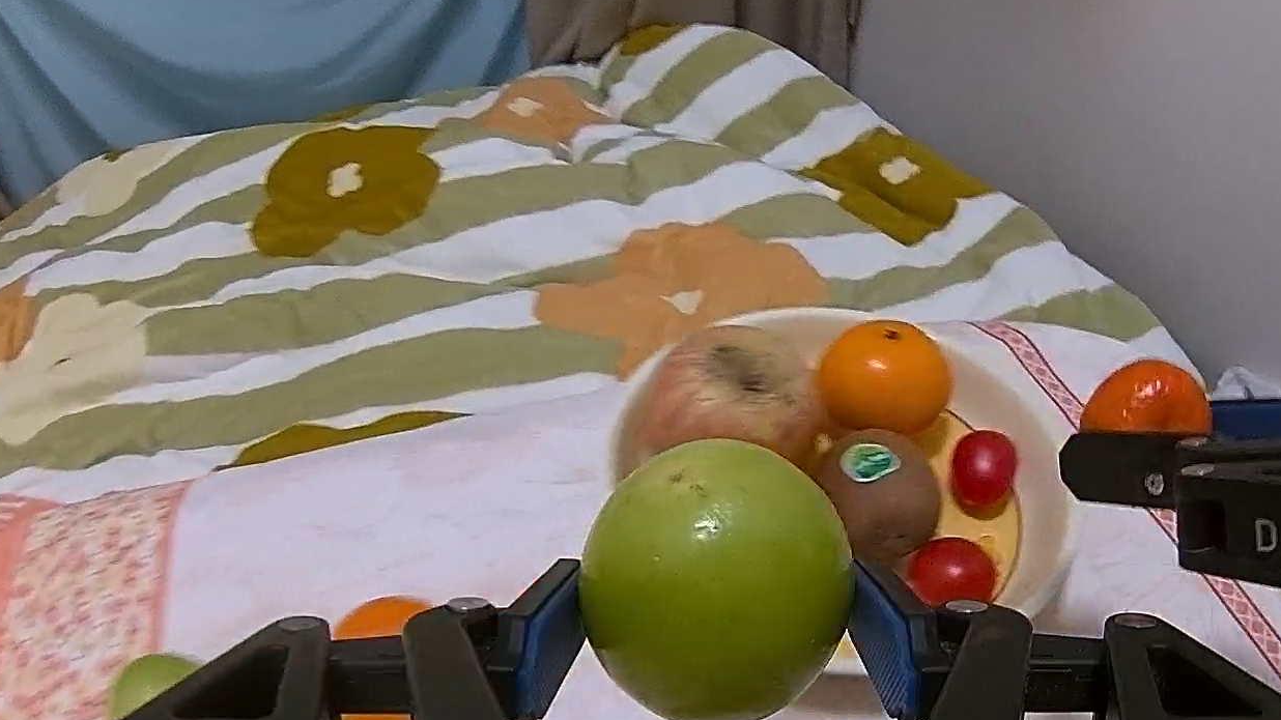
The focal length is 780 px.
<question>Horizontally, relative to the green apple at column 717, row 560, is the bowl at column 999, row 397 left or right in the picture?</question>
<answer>Right</answer>
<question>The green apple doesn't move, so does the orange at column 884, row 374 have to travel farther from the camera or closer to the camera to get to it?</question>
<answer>Closer</answer>
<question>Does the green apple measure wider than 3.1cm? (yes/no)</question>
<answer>Yes</answer>
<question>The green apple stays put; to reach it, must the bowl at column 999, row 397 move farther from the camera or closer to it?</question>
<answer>Closer</answer>
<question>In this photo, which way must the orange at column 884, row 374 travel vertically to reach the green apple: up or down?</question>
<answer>Down</answer>
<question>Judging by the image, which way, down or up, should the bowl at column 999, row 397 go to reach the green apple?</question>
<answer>Down</answer>
